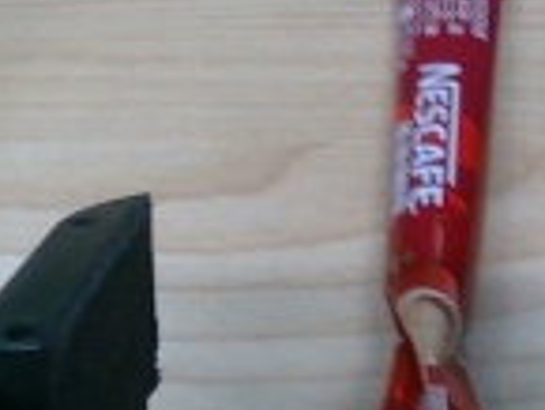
Need to know if the sachet at pixel <434, 317> is further from the camera than point <28, 24>. Return a boolean. -> False
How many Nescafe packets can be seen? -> Just one
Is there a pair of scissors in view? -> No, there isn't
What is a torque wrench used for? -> It is used to tighten a bolt or nut to a set amount of turning force.
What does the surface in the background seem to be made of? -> It seems to be made of light wood, or something with a wood-grain finish.
